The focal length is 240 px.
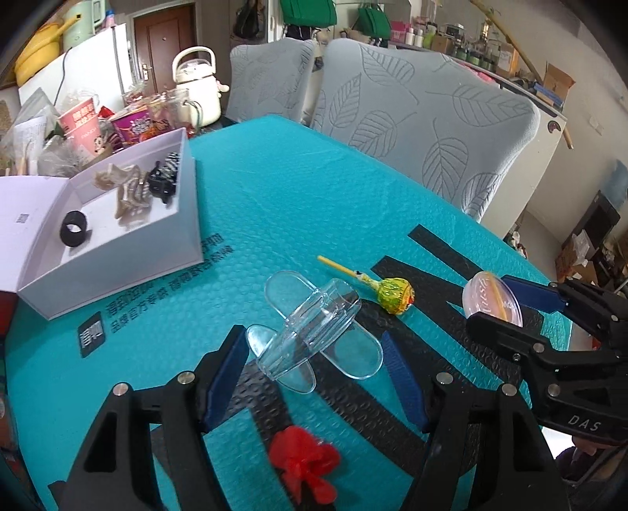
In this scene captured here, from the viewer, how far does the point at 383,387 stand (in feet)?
0.46

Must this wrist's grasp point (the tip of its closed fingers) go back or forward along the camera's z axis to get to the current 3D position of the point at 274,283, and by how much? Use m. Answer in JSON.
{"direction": "forward", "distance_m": 0.056}

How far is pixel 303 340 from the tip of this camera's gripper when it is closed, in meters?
0.03

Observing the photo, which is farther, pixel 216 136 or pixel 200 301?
pixel 216 136

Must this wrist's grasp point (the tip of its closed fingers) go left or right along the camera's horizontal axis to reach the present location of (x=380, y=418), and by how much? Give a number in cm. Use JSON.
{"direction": "right", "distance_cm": 4.3}

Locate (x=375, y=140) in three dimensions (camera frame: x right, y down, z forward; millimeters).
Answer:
(120, -239, 404)

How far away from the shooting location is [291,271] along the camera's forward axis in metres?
0.20

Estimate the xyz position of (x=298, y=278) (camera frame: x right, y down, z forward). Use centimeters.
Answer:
(-1.1, 1.0, 19.1)

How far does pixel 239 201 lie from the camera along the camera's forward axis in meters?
0.25

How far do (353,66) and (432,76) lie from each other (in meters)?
0.16

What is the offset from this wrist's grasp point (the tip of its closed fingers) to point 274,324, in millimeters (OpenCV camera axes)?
(-27, 7, 36)

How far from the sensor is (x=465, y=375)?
0.14m

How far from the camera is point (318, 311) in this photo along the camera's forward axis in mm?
106

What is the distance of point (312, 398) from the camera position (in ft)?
0.45

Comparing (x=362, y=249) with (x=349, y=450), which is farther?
(x=362, y=249)

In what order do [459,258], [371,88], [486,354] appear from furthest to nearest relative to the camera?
1. [371,88]
2. [459,258]
3. [486,354]

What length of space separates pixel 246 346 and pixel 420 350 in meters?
0.12

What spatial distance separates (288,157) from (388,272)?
8.29 inches

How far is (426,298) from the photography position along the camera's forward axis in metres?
0.18

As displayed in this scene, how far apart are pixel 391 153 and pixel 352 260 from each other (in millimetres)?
301

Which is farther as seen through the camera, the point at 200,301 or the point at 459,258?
the point at 459,258

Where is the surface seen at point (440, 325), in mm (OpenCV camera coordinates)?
(101, 47, 167)

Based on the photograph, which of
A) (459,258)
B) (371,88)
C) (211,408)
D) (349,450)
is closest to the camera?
(211,408)

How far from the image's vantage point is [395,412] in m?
0.13

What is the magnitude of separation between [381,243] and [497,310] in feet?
0.40

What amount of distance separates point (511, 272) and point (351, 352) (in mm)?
192

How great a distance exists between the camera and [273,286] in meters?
0.18
